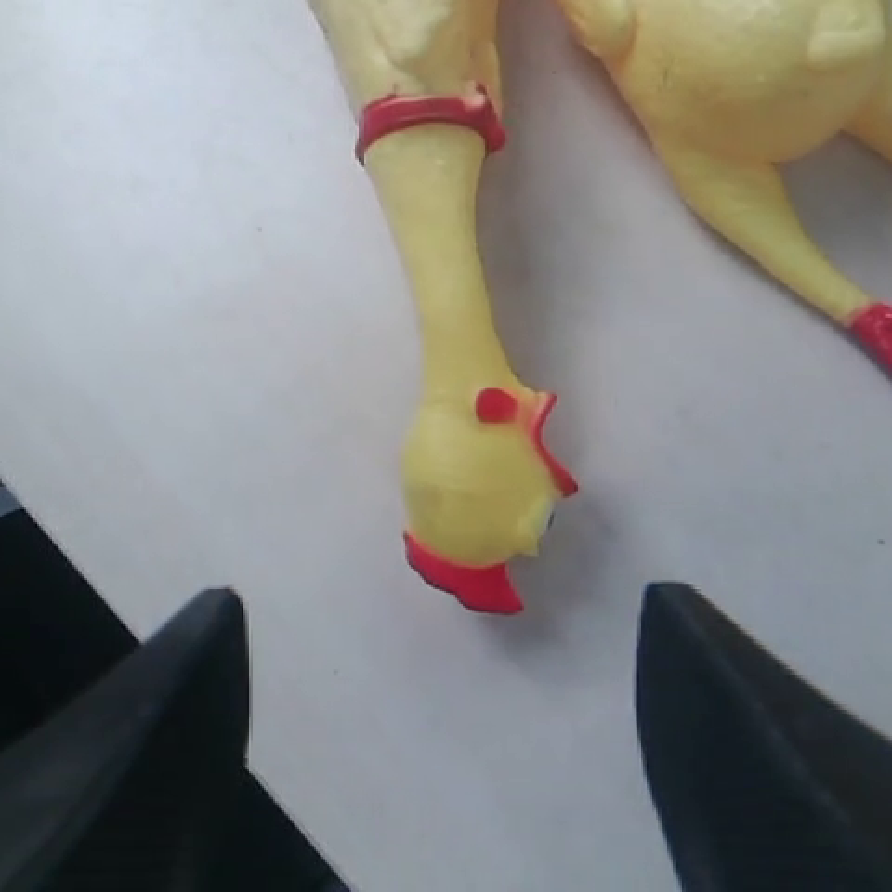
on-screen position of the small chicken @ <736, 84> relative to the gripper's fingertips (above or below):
above
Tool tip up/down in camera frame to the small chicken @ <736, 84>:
up
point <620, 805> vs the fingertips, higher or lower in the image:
lower
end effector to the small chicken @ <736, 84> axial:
20.5 centimeters
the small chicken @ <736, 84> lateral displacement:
right by 9.5 centimeters
